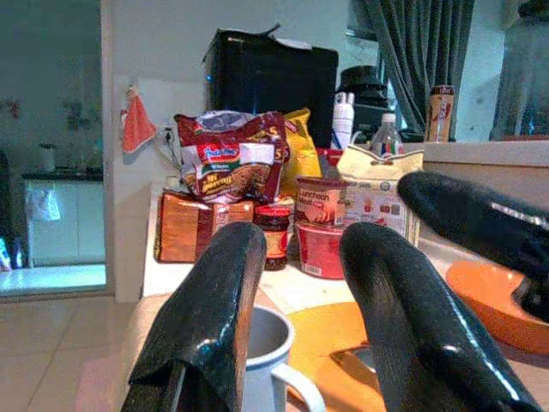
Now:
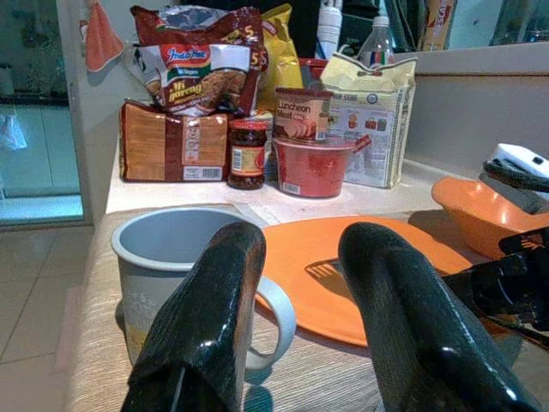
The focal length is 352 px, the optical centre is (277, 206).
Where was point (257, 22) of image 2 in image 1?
[280, 123]
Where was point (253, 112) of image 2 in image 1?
[276, 198]
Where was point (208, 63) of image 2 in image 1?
[237, 158]
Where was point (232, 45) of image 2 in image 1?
[258, 143]
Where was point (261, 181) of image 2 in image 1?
[284, 262]
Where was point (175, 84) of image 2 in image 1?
[208, 177]
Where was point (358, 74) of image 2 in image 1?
[372, 163]
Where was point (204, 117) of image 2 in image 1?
[233, 204]
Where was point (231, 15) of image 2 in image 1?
[258, 119]
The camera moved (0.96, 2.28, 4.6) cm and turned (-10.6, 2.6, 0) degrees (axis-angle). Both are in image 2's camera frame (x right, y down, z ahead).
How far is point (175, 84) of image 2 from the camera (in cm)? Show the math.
Same point in image 1: (208, 177)
Lens distortion: small
Without the rotation = (208, 177) rotated by (10.6, -2.6, 0) degrees = (189, 109)
Parallax in y = 109 - 84 = 25 px
Pixels from centre = 109 - 206 = -97 px
Depth = (focal length * move down - pixels from centre * move ahead) / parallax = (352 * 2.28 - (-97) * 4.6) / 25 = (802.56 - (-446.2)) / 25 = 1248.76 / 25 = 50.0 cm
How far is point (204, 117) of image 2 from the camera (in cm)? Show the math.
Same point in image 1: (233, 204)
Lens distortion: small
Without the rotation = (233, 204) rotated by (10.6, -2.6, 0) degrees = (216, 138)
Parallax in y = 138 - 117 = 21 px
Pixels from centre = 138 - 206 = -68 px
Depth = (focal length * move down - pixels from centre * move ahead) / parallax = (352 * 2.28 - (-68) * 4.6) / 21 = (802.56 - (-312.8)) / 21 = 1115.36 / 21 = 53.1 cm
